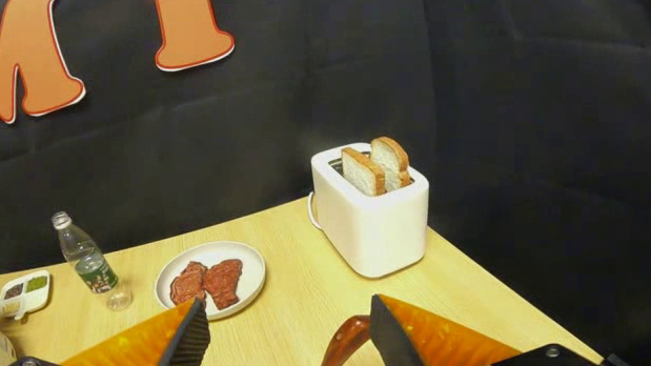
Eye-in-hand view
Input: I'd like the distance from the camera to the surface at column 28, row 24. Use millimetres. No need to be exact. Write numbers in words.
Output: three hundred eighty millimetres
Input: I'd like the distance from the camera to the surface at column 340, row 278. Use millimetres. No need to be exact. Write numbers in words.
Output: five hundred four millimetres
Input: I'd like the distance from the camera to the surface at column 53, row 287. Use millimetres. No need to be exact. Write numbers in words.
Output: five hundred twenty millimetres
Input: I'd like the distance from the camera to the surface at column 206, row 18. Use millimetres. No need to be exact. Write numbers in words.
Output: five hundred forty-six millimetres
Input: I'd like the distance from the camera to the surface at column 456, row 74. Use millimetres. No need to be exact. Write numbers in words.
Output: seven hundred seven millimetres
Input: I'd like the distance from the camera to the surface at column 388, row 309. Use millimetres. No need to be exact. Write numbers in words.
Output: one hundred thirty-two millimetres
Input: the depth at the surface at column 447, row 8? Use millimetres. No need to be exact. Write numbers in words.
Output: six hundred thirty-five millimetres
